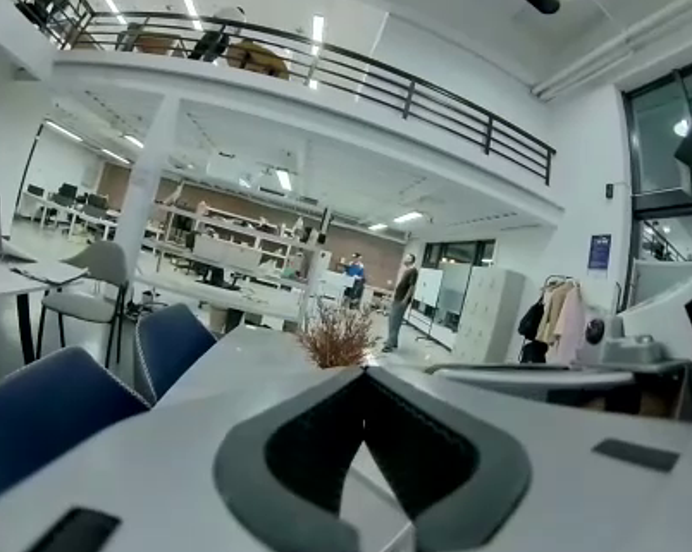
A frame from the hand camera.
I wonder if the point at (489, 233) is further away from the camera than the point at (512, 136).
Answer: Yes.
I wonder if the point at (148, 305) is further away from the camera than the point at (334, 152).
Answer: No.
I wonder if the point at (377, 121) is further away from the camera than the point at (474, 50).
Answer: No.
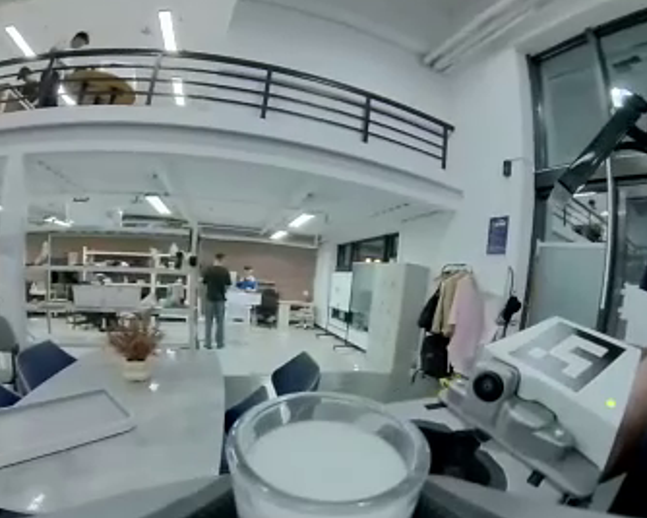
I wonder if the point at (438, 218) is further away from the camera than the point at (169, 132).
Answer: Yes.
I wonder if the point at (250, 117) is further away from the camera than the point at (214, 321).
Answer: No.
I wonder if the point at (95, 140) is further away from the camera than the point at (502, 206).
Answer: No.
